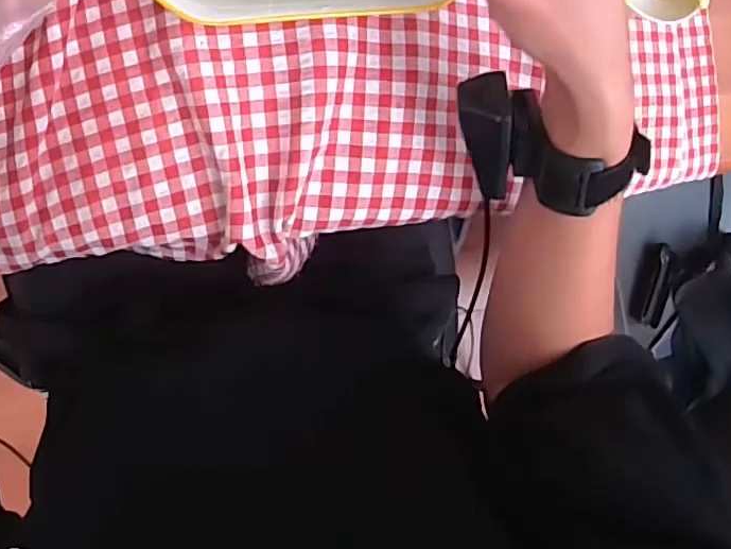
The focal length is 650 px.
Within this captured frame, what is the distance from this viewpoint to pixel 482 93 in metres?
0.32

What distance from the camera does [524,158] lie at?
12.70 inches

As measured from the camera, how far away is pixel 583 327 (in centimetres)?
38.4

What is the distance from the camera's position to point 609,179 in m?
0.30

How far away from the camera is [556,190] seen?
0.31 m

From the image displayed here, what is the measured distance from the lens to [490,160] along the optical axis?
0.34 m

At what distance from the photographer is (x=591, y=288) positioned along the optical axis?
37.2 cm

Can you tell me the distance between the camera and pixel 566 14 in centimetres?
23.0

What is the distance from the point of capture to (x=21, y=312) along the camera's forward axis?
521 millimetres
